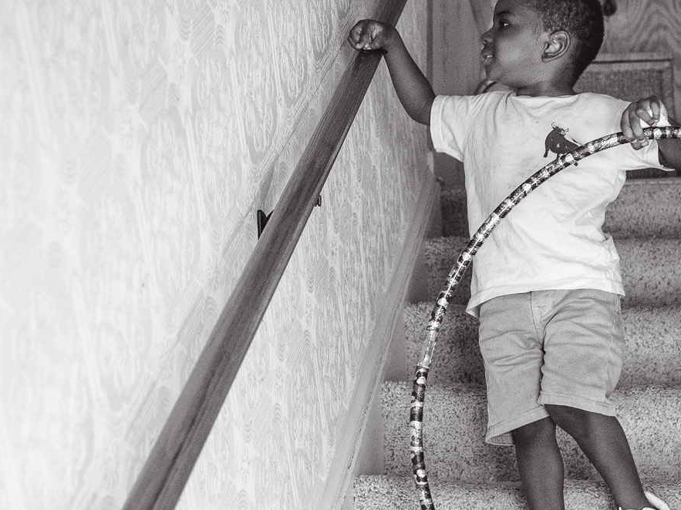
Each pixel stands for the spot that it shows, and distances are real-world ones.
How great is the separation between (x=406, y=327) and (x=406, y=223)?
0.29m

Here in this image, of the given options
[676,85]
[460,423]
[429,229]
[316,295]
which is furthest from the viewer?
[676,85]

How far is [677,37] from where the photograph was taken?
4.58 m

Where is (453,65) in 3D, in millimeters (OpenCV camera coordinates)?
(322, -545, 3682)

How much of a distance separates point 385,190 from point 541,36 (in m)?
0.45

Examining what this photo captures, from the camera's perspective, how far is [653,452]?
2.41 meters

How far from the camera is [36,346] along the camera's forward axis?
1.03m

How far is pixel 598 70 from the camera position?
4.51 meters

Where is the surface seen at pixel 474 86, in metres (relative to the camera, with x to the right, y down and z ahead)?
(0.41, -0.52, 3.93)

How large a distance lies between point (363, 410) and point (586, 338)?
1.39ft

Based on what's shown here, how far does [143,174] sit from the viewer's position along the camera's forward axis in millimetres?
1295

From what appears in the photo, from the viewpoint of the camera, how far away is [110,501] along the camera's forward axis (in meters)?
1.16

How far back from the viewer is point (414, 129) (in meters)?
3.12

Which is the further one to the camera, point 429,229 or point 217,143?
point 429,229

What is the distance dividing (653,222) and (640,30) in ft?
4.78

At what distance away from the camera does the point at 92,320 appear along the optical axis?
1146mm

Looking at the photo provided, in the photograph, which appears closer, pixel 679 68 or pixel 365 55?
pixel 365 55

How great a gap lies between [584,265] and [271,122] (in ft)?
2.68

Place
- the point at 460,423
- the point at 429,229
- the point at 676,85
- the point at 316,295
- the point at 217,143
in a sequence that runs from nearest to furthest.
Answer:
the point at 217,143, the point at 316,295, the point at 460,423, the point at 429,229, the point at 676,85

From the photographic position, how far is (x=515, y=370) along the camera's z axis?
2328mm

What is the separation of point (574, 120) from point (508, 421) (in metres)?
0.60

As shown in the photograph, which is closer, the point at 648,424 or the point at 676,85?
the point at 648,424

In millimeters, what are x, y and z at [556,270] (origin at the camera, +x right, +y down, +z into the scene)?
(398, 27, 2386)
